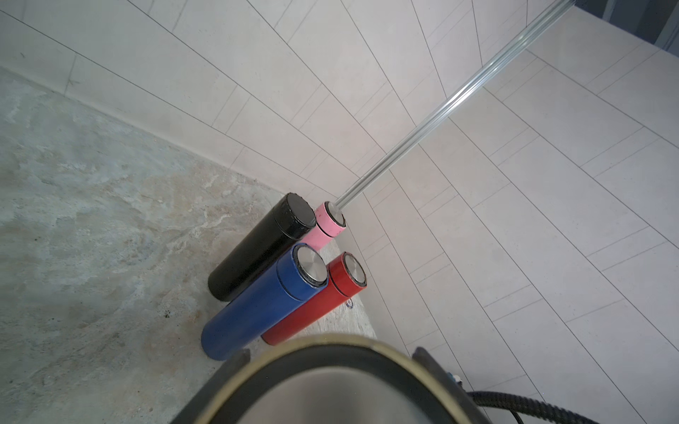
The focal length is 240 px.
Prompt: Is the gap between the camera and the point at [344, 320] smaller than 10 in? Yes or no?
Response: no

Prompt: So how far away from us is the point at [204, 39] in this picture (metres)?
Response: 0.46 m.

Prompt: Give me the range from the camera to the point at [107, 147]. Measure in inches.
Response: Roughly 17 in from the viewpoint.

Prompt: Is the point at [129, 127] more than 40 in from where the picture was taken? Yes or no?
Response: no

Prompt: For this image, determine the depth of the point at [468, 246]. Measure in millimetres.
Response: The camera is 700 mm from the point at [468, 246].

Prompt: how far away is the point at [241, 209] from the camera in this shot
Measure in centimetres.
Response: It's roughly 60 cm from the lens.

